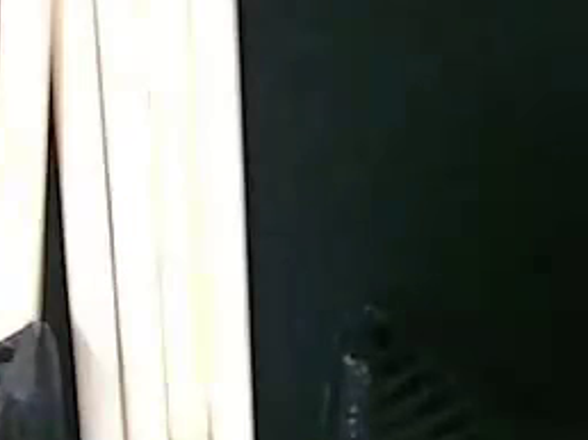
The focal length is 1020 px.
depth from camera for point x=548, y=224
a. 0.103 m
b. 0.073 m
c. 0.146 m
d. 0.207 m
c
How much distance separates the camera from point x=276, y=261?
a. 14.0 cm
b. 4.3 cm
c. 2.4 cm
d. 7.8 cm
a
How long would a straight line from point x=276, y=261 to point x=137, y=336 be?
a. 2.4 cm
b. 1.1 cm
a
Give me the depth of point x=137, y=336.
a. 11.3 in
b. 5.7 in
b
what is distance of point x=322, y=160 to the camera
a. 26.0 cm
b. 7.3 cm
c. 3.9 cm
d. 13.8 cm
d
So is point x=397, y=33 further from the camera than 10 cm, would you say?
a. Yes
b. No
a
